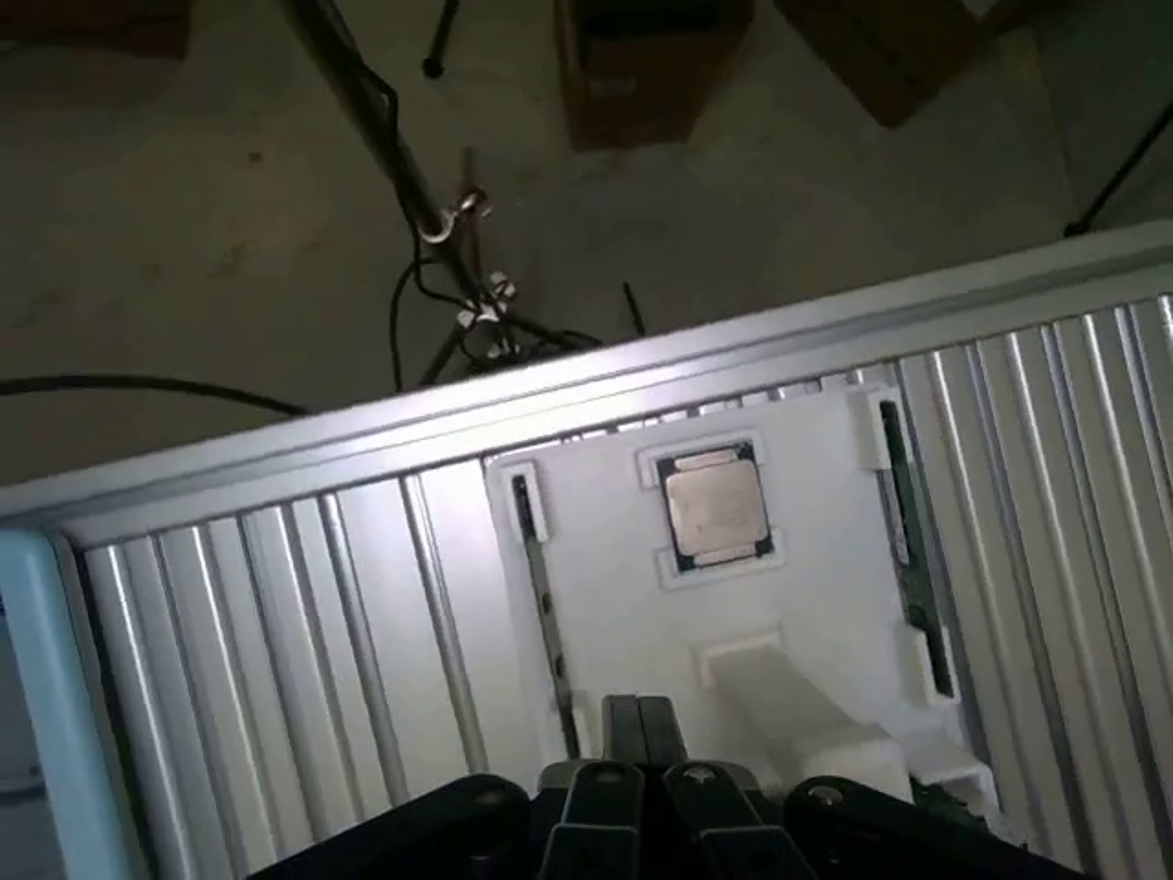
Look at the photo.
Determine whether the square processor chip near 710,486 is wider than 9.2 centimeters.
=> no
